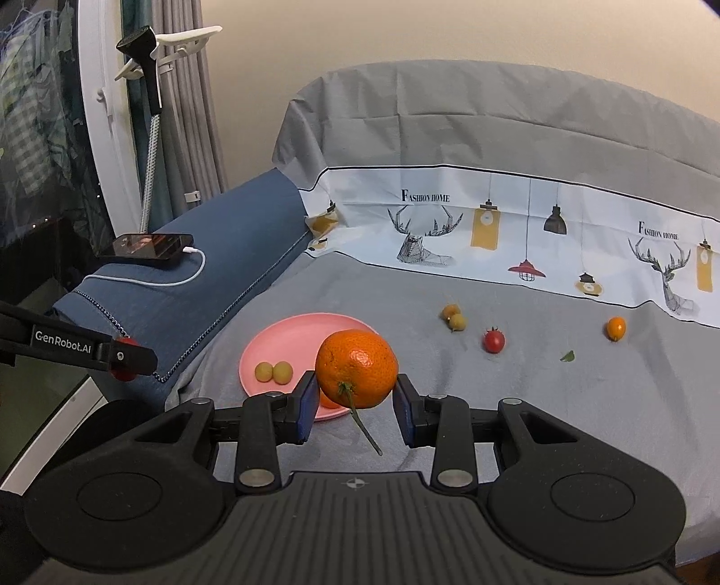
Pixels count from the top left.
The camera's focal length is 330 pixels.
The distance from the camera to the surface at column 174, row 59 is 62.7 cm.
In camera coordinates, the surface at column 510, row 447 has a depth of 7.1 cm.
Between the surface at column 397, row 469 and the surface at column 447, row 101, the one lying at greater depth is the surface at column 447, row 101.
The depth gap between the surface at column 483, row 346 and the farther surface at column 438, row 273 is 17.8 cm.
